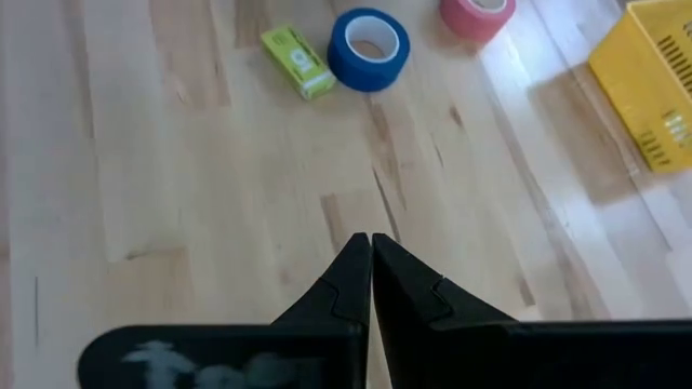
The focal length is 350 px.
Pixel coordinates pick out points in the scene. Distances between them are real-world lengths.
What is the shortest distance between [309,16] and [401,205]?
172mm

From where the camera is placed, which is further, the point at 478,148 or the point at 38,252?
the point at 478,148

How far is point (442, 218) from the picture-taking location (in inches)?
10.03

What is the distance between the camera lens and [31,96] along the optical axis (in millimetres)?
221

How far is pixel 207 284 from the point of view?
0.683ft

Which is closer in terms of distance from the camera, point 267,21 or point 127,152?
point 127,152

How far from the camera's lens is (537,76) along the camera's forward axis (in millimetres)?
321

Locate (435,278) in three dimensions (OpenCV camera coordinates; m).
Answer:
(0.019, 0.018, 0.075)

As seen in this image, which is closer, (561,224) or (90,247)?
(90,247)

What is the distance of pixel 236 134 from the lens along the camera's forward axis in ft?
0.794

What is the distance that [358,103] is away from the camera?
0.271 metres

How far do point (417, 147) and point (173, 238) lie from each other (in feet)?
0.591

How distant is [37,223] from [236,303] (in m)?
0.122

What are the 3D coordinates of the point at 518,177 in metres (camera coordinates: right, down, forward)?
(0.139, -0.012, 0.280)

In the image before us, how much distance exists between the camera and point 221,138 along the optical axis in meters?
0.239

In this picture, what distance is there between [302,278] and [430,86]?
185 mm

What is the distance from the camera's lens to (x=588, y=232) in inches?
10.95

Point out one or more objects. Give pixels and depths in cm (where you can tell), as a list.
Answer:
- pink roll (476, 16)
- blue tape roll (368, 49)
- yellow-green box (297, 61): 26.0 cm
